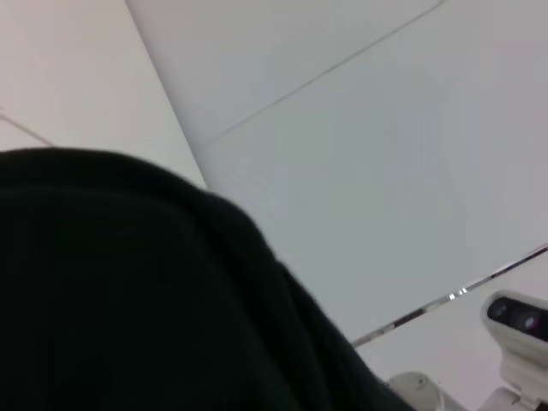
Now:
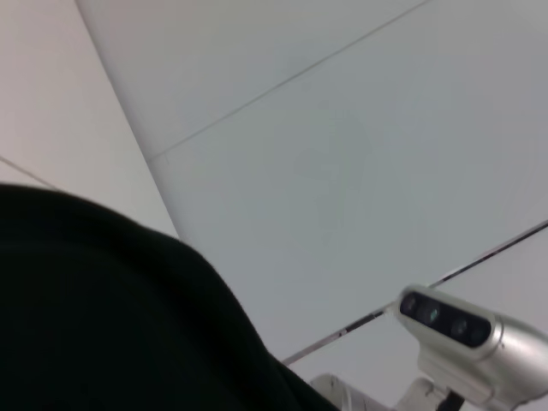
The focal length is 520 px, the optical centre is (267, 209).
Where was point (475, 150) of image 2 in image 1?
[530, 143]
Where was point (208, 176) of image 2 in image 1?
[252, 167]
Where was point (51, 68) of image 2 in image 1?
[103, 58]
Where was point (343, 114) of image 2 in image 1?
[391, 105]
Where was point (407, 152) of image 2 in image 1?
[457, 145]
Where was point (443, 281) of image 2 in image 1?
[490, 278]
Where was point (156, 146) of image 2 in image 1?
[201, 136]
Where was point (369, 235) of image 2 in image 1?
[415, 229]
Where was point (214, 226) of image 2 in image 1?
[257, 216]
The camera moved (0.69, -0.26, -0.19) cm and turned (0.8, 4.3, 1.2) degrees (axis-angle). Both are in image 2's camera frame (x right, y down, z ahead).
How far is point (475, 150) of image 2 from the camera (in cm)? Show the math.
Match in image 1: (530, 143)
Lens distortion: small
Corrected for the turn = (530, 143) rotated by (-0.8, -4.3, -1.2) degrees = (481, 148)
Disparity in x = 481 - 475 = 6 px, too small to triangulate
Estimated depth ≈ 72.8 cm
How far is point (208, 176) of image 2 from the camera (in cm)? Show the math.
Match in image 1: (252, 167)
Lens distortion: small
Corrected for the turn = (252, 167) rotated by (-0.8, -4.3, -1.2) degrees = (212, 175)
Disparity in x = 212 - 208 = 4 px, too small to triangulate
Estimated depth ≈ 81.0 cm
